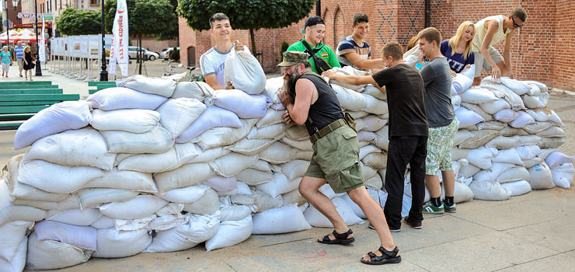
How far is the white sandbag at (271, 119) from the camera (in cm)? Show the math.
Opposite edges: (255, 124), (282, 117)
Real size ≈ 24.2 cm
Size in pixels = sqrt((282 - 255)^2 + (124 - 117)^2) = 28 px
Focal length ≈ 590 px
Depth = focal length * real size / size in pixels = 590 * 24.2 / 28 = 509.9 cm
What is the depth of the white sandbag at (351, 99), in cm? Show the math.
Opposite edges: (333, 89), (366, 101)
Real size ≈ 31.9 cm
Size in pixels = sqrt((366 - 333)^2 + (101 - 89)^2) = 35 px
Depth = focal length * real size / size in pixels = 590 * 31.9 / 35 = 537.7 cm
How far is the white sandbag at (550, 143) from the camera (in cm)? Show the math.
Opposite edges: (539, 143), (565, 142)
Real size ≈ 30.5 cm
Size in pixels = sqrt((565 - 539)^2 + (143 - 142)^2) = 26 px
Depth = focal length * real size / size in pixels = 590 * 30.5 / 26 = 692.1 cm
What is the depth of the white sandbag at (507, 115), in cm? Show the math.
Opposite edges: (495, 120), (516, 111)
Real size ≈ 24.4 cm
Size in pixels = sqrt((516 - 495)^2 + (120 - 111)^2) = 23 px
Depth = focal length * real size / size in pixels = 590 * 24.4 / 23 = 625.9 cm
